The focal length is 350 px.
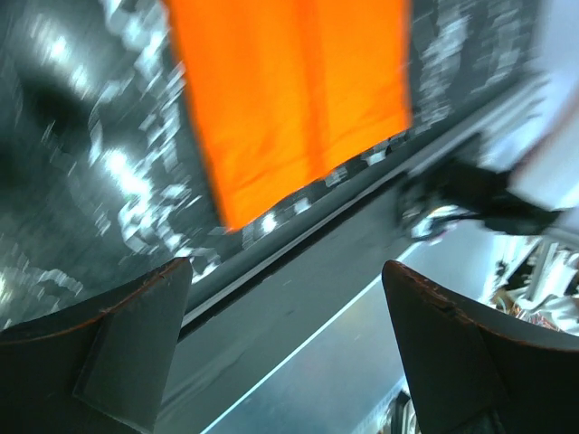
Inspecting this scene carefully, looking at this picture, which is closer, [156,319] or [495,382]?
[495,382]

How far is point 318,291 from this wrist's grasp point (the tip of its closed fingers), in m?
0.25

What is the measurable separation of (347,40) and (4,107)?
0.24 meters

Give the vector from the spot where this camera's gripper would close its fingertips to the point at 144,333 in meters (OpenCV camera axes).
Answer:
(-0.041, 0.013, -0.048)

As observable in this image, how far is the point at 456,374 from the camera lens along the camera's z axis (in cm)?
8.4

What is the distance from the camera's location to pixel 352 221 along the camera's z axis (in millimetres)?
388

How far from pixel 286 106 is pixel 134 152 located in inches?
4.58

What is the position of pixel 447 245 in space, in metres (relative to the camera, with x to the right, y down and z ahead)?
(0.268, 0.043, 0.600)

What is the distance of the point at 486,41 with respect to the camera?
44.0 cm

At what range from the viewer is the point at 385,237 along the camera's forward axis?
44.8 centimetres

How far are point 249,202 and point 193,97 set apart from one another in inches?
3.49

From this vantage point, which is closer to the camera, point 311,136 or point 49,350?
point 49,350

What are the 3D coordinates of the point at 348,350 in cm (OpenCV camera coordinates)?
(8.2, 18.3, 49.6)

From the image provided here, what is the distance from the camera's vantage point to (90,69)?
0.596ft

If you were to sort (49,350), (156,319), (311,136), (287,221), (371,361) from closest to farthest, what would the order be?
(49,350) → (156,319) → (311,136) → (287,221) → (371,361)

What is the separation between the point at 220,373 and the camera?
0.33 m

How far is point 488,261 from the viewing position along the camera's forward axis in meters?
0.81

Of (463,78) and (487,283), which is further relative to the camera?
(487,283)

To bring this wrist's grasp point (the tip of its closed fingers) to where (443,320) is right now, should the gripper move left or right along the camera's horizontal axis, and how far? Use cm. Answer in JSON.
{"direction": "right", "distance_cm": 4.2}

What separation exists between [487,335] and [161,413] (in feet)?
1.01

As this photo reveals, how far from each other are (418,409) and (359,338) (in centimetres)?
41.4

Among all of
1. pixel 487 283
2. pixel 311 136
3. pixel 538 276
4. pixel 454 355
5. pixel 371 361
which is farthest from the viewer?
pixel 538 276

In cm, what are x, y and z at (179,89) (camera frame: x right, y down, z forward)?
(-6.8, -8.0, 21.6)

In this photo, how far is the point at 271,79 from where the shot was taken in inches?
9.89

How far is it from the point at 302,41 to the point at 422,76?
181mm

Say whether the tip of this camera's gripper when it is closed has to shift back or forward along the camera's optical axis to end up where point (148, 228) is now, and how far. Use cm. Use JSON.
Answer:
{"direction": "forward", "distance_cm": 8.7}

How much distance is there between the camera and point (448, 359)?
0.289 feet
